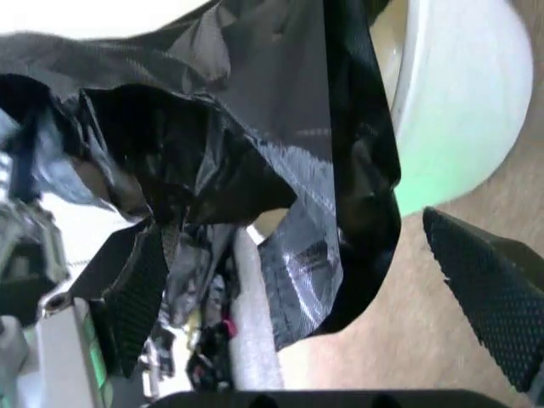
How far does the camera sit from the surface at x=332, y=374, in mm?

572

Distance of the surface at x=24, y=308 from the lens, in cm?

22.0

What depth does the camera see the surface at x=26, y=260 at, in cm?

22.5

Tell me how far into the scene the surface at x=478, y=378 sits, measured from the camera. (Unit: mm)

348

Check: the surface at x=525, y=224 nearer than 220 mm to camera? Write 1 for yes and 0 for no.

0

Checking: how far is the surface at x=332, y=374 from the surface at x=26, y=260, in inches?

20.9

